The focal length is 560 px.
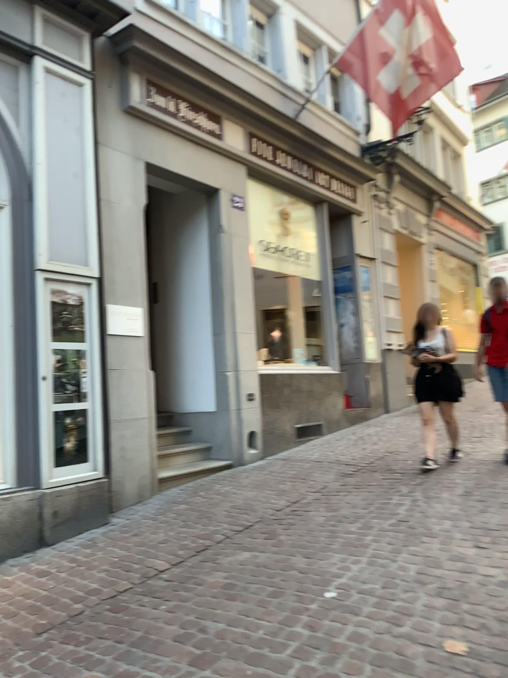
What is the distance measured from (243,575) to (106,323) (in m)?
2.56

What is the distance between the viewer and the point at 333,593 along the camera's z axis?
2.72m

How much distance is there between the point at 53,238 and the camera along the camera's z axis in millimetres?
4387

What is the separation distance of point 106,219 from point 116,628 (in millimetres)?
3300

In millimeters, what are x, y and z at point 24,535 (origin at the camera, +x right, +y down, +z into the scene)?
(-1591, 1411, 3891)

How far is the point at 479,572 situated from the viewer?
2.81m

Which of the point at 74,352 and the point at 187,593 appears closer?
the point at 187,593

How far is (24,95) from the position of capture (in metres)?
4.34

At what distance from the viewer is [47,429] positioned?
162 inches

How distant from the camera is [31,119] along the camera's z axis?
4.33 metres

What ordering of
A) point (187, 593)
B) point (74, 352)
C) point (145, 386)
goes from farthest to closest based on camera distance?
point (145, 386) > point (74, 352) > point (187, 593)

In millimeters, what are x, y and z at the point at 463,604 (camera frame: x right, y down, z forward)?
(943, 1220, 2514)

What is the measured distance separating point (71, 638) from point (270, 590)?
96 centimetres

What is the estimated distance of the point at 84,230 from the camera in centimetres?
462

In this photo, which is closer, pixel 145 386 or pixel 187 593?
pixel 187 593

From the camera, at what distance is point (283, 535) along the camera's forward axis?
3660 millimetres

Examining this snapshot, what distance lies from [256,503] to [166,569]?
1.31 meters

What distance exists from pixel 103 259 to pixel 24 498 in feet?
6.66

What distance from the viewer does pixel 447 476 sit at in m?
4.50

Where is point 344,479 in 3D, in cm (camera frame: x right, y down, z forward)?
(79, 127, 483)

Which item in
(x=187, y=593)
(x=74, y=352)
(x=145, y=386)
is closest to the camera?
(x=187, y=593)

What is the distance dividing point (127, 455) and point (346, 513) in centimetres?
199
